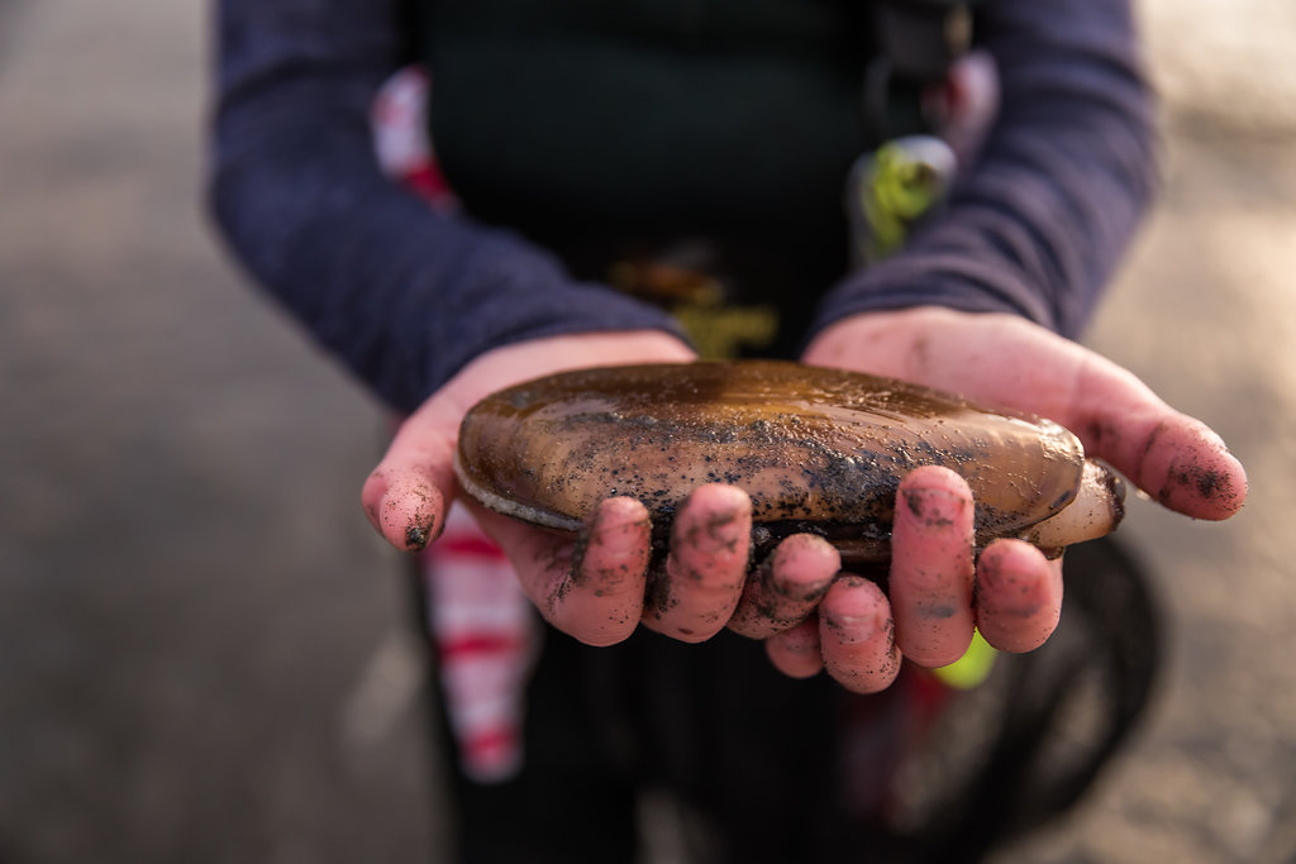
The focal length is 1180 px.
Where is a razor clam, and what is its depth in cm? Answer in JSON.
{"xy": [776, 453], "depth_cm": 25.0}
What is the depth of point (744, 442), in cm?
25.1
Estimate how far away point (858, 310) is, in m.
0.30
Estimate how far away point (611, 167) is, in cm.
36.1
